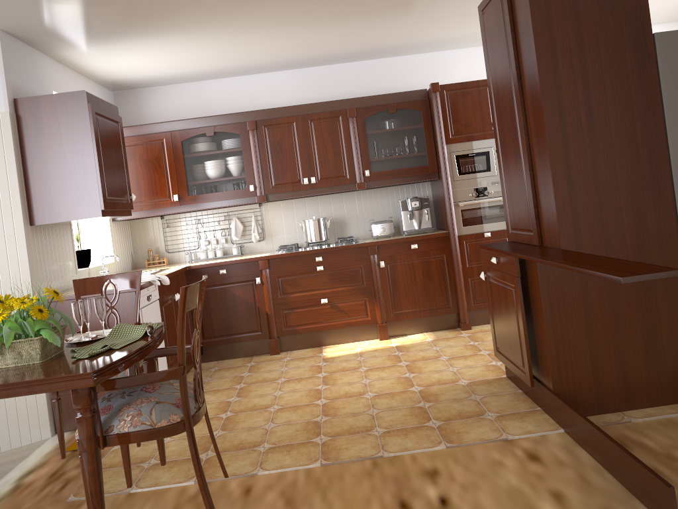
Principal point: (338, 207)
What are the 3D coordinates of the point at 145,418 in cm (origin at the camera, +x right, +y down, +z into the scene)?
(-61, 67, 186)

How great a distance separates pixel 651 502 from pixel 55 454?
2883 mm

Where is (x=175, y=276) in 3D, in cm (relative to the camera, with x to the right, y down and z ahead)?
(-126, 53, 450)

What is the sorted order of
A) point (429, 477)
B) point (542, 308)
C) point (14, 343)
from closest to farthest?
point (14, 343), point (429, 477), point (542, 308)

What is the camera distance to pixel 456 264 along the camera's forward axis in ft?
15.7

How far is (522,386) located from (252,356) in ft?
7.85

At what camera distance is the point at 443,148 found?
4783 mm

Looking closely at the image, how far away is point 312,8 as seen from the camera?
12.6ft

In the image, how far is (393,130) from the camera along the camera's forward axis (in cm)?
497

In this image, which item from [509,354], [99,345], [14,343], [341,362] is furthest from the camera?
[341,362]

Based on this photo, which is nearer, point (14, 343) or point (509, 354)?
point (14, 343)

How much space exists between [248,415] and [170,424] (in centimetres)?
159

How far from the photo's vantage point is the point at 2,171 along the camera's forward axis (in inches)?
135

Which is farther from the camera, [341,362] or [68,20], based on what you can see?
[341,362]

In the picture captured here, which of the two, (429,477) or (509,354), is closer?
(429,477)

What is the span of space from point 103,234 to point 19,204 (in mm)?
1390

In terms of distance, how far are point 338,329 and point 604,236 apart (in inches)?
102

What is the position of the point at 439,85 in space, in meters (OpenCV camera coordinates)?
(0.82, -0.99, 4.77)

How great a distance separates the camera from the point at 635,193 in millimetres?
2758

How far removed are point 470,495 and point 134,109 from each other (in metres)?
4.43

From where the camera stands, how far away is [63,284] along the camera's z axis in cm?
390

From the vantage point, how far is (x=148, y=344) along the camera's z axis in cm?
199

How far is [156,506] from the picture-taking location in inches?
95.9
